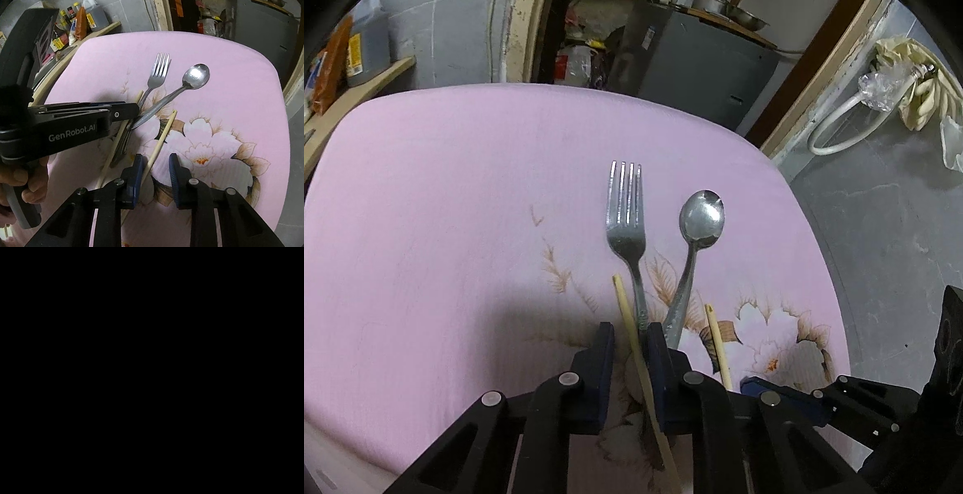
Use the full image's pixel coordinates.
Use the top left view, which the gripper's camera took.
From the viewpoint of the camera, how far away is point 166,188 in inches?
4.13

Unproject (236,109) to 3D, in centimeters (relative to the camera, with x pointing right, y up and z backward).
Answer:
(10.1, 1.7, -12.6)

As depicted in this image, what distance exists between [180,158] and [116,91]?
0.139 m

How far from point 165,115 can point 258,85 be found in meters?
0.149

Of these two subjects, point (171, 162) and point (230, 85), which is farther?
point (230, 85)

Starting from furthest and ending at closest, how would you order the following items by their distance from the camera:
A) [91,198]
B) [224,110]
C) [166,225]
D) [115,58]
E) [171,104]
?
[115,58], [171,104], [224,110], [166,225], [91,198]

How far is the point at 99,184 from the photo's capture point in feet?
0.390

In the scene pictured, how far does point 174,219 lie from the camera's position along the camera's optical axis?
0.086 metres

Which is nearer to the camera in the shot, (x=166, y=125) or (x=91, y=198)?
(x=91, y=198)

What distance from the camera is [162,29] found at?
1.589 ft

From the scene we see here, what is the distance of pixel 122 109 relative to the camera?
13.2 cm

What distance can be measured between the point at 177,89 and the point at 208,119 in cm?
6.1

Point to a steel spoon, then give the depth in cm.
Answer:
[194, 77], 16.1 cm

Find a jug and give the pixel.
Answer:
[91, 13]

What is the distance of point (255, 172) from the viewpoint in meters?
0.087

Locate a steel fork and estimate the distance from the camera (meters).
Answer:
[158,77], 0.183 meters

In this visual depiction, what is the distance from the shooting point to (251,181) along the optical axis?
84 millimetres

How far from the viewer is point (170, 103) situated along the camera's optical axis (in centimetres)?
15.5

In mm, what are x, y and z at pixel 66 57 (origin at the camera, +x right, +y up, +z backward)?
(-367, 285, -395)

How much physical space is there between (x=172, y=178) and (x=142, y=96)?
11.7 cm
